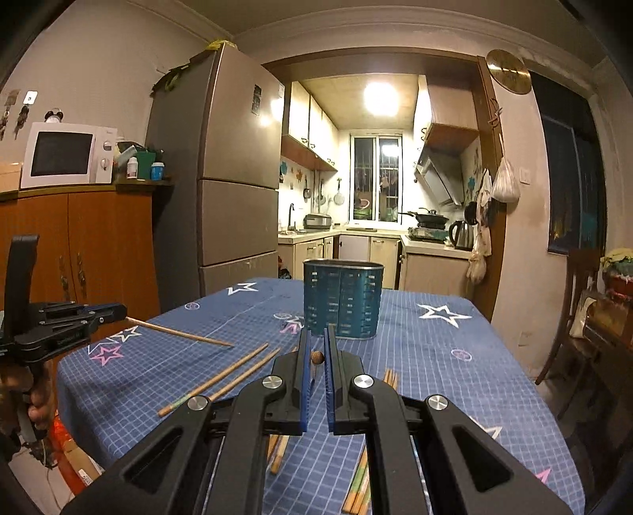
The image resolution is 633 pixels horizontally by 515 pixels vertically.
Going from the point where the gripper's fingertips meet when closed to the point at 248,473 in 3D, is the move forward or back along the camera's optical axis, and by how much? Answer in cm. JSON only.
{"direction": "back", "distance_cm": 9.1}

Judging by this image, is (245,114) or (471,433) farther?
(245,114)

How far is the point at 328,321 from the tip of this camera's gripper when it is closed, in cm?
33.3

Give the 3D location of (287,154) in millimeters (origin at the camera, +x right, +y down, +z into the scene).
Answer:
(-313, -1273, 2469)

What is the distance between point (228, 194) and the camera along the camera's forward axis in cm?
96.8

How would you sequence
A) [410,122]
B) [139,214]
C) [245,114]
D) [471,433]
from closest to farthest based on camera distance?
[471,433] → [139,214] → [245,114] → [410,122]

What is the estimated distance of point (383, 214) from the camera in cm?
347.5

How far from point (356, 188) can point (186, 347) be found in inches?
137.72

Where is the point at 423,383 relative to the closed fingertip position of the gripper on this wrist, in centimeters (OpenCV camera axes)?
(15.6, 12.7, 17.3)

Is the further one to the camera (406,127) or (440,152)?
(406,127)

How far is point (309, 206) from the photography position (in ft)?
11.282

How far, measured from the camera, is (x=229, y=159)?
931 millimetres

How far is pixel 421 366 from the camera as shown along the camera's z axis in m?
0.346

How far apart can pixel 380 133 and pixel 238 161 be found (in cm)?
293.8

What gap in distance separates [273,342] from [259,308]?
17.4cm

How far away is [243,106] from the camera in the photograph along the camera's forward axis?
92.4 centimetres

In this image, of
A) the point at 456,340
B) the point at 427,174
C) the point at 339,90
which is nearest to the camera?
the point at 456,340

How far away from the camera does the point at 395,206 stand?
340.5 cm

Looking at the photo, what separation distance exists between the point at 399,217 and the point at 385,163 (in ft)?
2.736

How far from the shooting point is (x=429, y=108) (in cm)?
131.0

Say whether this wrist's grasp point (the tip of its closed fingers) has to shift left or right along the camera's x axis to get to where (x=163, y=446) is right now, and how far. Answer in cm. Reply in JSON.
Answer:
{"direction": "left", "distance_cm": 4.1}

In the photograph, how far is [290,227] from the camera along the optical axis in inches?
104.94

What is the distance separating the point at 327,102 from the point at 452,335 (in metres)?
2.795

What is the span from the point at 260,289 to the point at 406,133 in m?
3.366

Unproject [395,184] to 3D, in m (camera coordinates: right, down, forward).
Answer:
(1.190, -1.273, 3.329)

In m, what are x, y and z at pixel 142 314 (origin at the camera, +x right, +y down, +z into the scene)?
(-0.760, 0.196, 0.863)

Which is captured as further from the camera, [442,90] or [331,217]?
[331,217]
